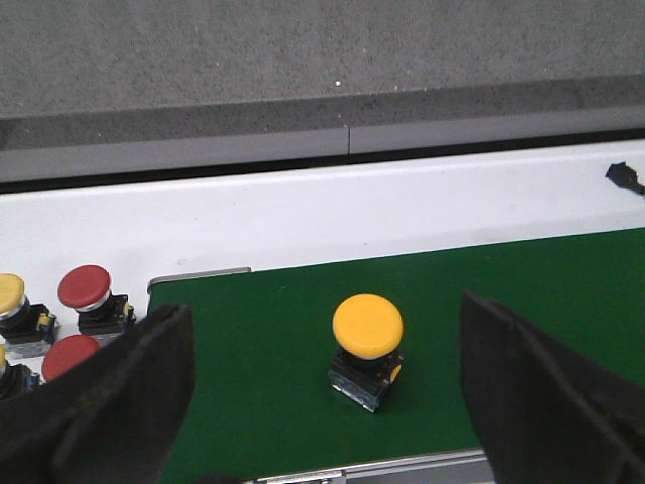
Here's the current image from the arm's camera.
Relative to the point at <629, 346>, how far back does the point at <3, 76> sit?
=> approximately 7.5 inches
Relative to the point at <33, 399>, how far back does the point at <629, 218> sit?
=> approximately 16.9 inches
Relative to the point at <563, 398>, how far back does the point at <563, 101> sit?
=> approximately 17.6 inches
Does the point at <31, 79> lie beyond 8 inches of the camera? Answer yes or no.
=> yes
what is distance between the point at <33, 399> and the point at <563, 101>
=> approximately 22.1 inches
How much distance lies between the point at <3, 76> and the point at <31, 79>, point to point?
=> approximately 1.3 inches
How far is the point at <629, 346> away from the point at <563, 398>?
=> approximately 12.3 inches
